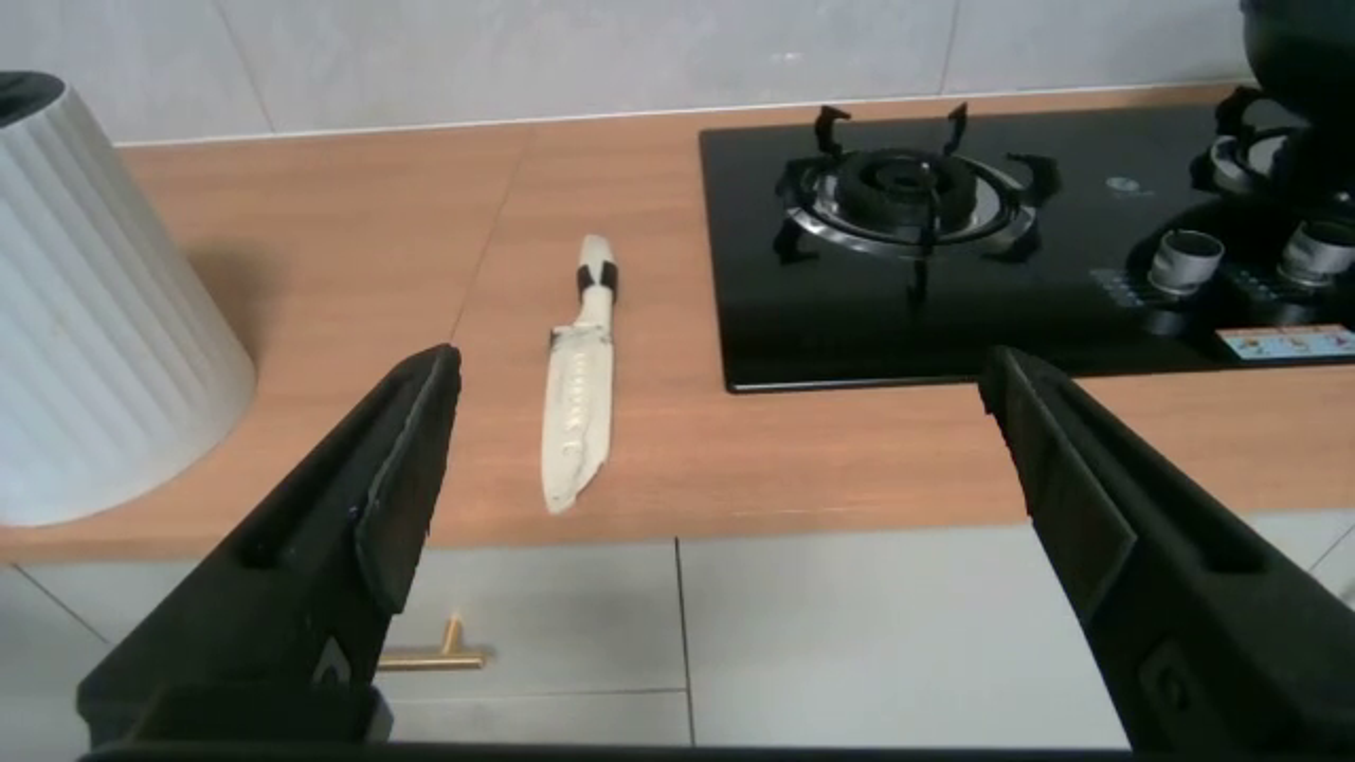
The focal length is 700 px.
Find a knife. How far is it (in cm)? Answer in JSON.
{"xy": [576, 426], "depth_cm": 40.7}
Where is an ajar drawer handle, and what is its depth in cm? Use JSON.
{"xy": [439, 663], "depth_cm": 47.3}
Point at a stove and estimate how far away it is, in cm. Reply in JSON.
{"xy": [1097, 240], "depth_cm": 54.5}
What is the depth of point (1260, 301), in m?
0.473
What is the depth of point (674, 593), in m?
0.453
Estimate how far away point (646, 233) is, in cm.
59.2
